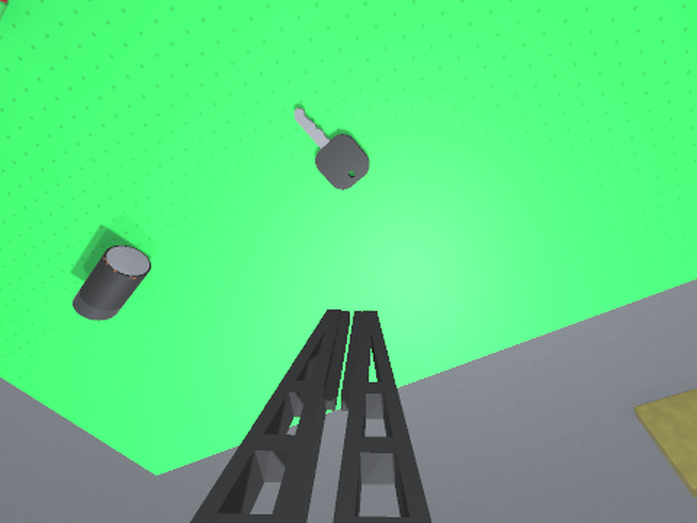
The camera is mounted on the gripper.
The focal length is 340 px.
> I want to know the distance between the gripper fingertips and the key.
12.6 centimeters.
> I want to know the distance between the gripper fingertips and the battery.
19.8 centimeters.
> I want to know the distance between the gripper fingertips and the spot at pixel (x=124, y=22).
19.1 centimeters.
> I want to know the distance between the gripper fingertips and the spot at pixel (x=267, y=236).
14.9 centimeters.
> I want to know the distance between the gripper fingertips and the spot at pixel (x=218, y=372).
24.6 centimeters.
